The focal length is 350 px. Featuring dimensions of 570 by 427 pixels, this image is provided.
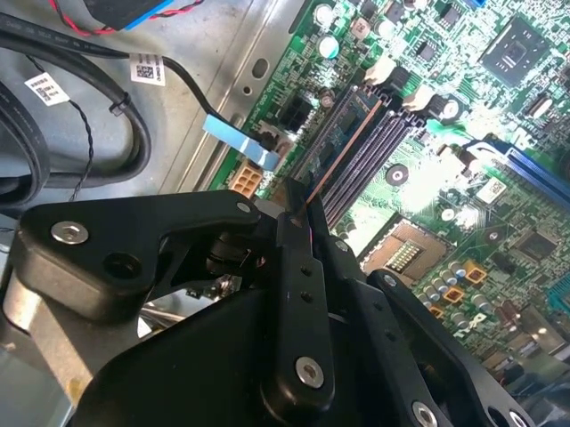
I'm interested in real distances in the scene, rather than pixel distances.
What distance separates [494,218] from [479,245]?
19 mm

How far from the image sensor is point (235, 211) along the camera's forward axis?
0.112m

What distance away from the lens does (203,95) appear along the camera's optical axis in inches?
6.03

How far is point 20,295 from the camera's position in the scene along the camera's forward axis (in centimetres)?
6.7

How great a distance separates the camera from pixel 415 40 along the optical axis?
0.149m

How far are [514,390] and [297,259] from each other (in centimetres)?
21.4

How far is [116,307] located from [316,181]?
0.362 feet

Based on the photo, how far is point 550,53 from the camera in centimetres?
15.4

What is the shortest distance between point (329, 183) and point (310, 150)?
0.021m

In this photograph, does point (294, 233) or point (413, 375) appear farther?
point (294, 233)

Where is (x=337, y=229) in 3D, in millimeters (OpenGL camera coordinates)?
(29, -9, -196)

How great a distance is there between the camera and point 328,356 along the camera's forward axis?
0.068m

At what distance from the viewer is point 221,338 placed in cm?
7.1

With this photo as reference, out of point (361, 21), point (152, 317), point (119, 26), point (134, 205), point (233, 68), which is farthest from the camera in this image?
point (152, 317)

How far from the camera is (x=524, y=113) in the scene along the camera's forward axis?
16.7cm

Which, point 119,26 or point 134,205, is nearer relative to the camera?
point 134,205

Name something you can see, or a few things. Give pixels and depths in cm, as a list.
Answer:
- ram (343, 148): 16.3 cm

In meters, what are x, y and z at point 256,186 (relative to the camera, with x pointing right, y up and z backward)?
(-0.014, 0.013, -0.169)
